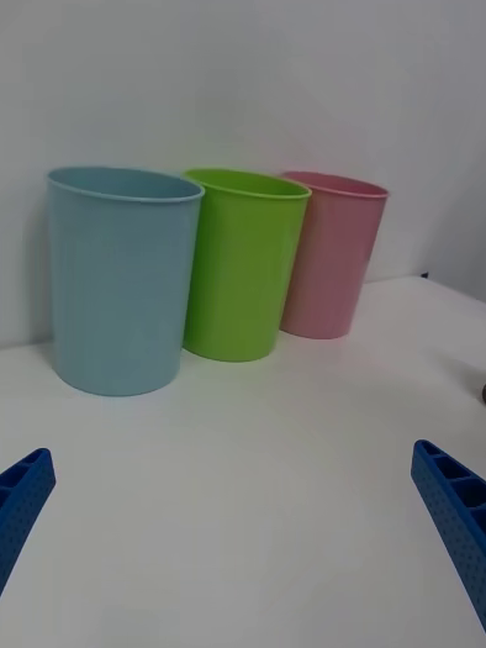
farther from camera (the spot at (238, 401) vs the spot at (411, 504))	spot at (238, 401)
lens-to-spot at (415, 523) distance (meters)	0.412
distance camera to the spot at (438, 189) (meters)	0.975
